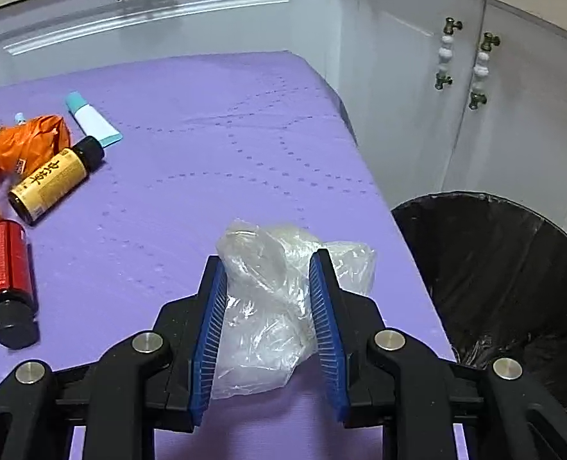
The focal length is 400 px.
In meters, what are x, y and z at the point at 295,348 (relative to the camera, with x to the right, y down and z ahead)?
(0.004, 0.038, 0.123)

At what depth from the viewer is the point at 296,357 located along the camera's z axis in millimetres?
123

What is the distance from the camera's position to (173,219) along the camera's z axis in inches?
8.31

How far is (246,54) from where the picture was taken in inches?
15.27

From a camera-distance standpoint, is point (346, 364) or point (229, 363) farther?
point (229, 363)

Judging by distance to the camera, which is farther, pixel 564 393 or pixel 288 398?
pixel 564 393

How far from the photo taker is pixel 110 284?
17.9cm

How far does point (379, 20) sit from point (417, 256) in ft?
1.610

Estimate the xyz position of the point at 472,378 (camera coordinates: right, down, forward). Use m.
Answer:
(0.041, 0.034, 0.076)

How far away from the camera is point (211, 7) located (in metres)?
0.677

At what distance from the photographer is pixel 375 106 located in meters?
0.797

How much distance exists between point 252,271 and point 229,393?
1.71 inches

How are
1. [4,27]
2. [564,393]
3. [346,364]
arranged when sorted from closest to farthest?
[346,364] < [564,393] < [4,27]

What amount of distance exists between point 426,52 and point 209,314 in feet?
2.087

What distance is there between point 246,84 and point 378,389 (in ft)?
1.010

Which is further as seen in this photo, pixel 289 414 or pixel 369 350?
pixel 289 414

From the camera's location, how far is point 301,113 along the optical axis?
294 mm

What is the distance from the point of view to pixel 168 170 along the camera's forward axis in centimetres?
24.2

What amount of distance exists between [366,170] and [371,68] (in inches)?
24.00

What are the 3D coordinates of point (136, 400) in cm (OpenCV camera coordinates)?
(-2.6, 3.2, 6.5)

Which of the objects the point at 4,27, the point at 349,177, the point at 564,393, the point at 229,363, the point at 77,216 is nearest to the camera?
the point at 229,363

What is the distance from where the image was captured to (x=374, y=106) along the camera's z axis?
2.634ft
